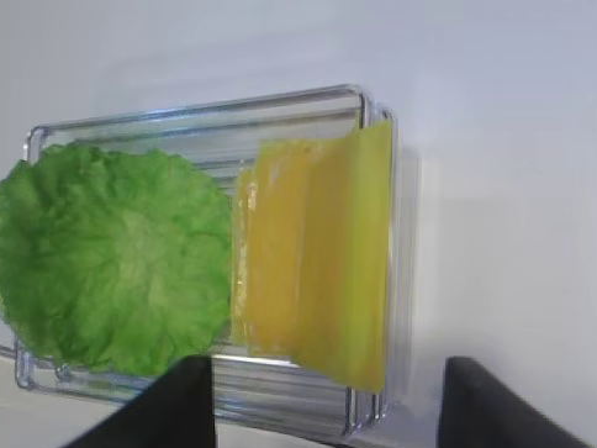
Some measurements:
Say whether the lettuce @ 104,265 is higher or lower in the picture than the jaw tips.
higher
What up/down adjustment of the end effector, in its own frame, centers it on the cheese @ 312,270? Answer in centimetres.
2.5 cm down
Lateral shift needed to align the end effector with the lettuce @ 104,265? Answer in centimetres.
11.9 cm left
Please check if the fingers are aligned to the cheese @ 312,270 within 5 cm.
yes
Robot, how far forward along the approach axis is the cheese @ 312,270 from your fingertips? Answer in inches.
5.4 in
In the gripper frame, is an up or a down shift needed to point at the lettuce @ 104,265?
down
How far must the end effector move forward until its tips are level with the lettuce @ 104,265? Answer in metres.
0.201 m
